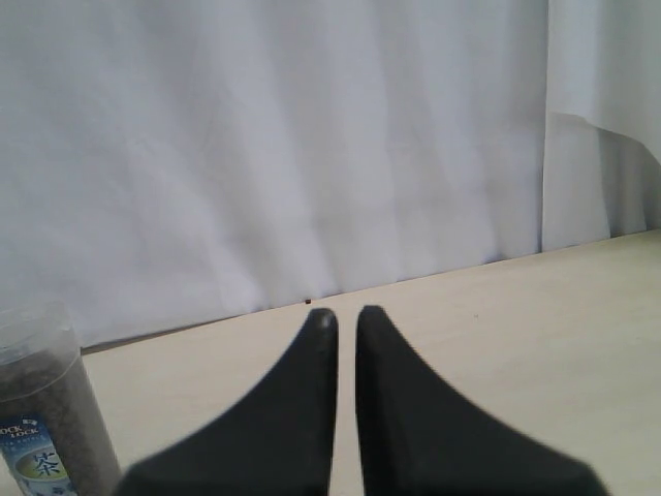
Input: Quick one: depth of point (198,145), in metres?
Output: ~0.630 m.
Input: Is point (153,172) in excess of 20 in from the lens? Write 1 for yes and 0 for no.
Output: 1
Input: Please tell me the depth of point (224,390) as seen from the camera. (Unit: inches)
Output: ~21.8 in.
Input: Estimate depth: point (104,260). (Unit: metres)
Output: ~0.668 m.
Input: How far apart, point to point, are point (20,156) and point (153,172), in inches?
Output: ~5.9 in.
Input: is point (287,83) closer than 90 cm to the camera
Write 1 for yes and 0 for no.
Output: 1
